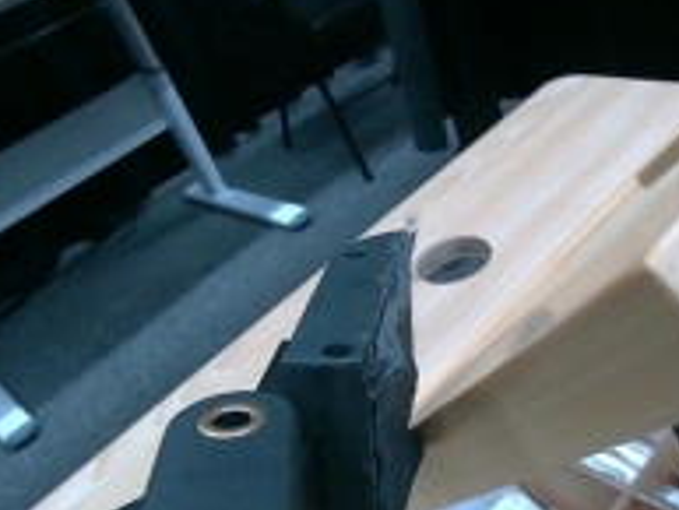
Depth reading at pixel (388,114) (feet)?
7.7 feet
Estimate the camera's range to pixel (51,371). Measure in feet.
6.1 feet
How far away from the viewer does pixel (29,36) sit (feet)?
6.4 feet
Estimate the distance between the camera and pixel (251,174). Measure in feet.
7.7 feet
Is pixel (434,265) less than 0.9 feet away from where the picture was taken? Yes or no?
no
what's the real distance pixel (335,466) to pixel (160,427)
Measure in feet.
1.3 feet
distance from camera to pixel (160,427) (feet)?
1.5 feet
